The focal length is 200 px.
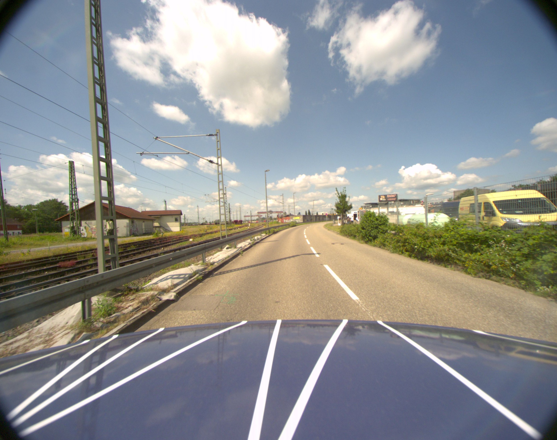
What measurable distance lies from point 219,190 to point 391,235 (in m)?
9.88

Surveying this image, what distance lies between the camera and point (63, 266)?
9275 mm

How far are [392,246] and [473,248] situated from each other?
3747 millimetres

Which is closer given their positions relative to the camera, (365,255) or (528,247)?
(528,247)

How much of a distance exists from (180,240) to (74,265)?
14190 millimetres

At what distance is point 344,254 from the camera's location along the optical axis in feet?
29.9

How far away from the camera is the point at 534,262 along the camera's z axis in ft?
13.2

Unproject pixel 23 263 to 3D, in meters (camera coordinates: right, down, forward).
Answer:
(-15.05, 2.46, 11.51)

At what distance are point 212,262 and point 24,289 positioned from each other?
19.9ft

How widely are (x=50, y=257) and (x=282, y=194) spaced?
35049mm

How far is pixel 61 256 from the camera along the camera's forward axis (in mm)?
13807

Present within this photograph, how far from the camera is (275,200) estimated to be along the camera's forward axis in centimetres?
4367

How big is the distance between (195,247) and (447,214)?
632 inches

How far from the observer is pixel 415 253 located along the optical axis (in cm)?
701

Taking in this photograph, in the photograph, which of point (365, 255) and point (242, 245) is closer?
point (365, 255)

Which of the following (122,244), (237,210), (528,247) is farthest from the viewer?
(237,210)

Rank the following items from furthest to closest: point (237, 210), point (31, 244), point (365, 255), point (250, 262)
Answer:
point (237, 210) → point (31, 244) → point (365, 255) → point (250, 262)

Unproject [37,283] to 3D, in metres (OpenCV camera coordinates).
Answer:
(-8.70, 2.22, 7.04)

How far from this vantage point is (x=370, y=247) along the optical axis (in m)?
10.9

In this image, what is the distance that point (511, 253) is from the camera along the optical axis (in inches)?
177

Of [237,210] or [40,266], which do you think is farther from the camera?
[237,210]

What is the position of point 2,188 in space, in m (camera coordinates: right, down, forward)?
(-31.67, -3.84, 22.35)

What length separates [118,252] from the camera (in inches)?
587
